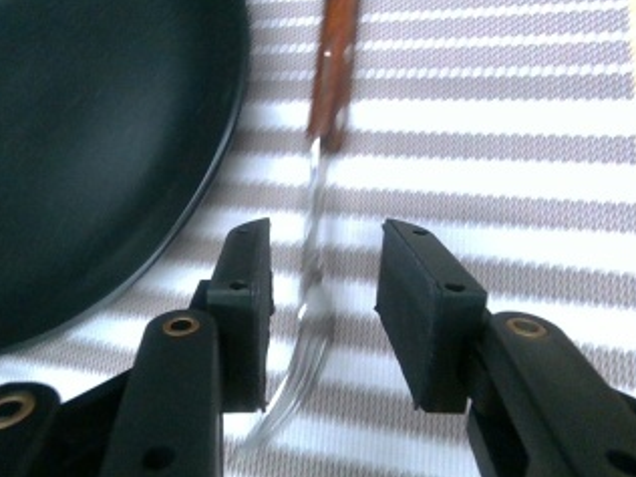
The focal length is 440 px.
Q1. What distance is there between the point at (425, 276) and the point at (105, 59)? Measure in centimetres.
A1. 17.3 centimetres

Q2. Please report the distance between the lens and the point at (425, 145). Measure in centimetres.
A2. 15.7 centimetres

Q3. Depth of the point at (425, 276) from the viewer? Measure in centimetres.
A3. 8.1 centimetres

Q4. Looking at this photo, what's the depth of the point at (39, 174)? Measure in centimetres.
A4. 17.6 centimetres

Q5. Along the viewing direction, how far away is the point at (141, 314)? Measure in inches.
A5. 6.3 inches

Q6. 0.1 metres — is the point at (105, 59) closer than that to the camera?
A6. No

